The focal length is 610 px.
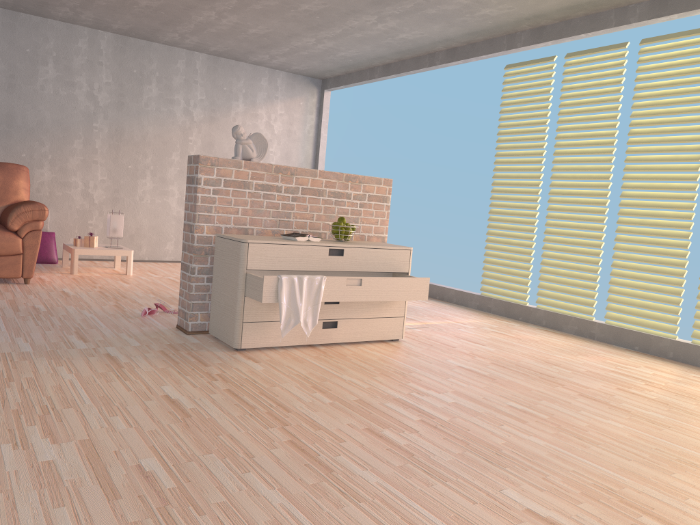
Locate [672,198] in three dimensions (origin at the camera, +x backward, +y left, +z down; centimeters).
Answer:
(-414, -220, -44)

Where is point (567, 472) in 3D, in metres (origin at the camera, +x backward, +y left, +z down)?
(-2.07, -0.74, 0.72)

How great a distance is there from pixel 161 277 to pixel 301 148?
288cm

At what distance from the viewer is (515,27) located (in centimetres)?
513

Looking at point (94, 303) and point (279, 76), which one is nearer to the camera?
point (94, 303)

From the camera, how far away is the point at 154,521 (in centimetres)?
153

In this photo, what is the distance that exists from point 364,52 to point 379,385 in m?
4.49

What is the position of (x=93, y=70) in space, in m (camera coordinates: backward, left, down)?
(-6.46, 2.73, -2.04)

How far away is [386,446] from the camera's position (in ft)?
7.08

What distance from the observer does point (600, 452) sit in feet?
7.48

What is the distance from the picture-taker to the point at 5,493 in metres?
1.60

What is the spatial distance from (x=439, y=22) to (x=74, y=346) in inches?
154

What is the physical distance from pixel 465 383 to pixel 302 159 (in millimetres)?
5424

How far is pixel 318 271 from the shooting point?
3667mm

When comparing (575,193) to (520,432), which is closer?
(520,432)

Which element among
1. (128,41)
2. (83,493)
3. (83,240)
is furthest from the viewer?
(128,41)

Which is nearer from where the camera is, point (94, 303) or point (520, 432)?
point (520, 432)

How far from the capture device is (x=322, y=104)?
26.1 ft

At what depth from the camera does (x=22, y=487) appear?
64.6 inches

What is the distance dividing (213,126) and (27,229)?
3.00 m

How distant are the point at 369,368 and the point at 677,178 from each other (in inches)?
101

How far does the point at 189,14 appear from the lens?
5579 millimetres

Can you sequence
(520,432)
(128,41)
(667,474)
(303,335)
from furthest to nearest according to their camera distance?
(128,41) → (303,335) → (520,432) → (667,474)
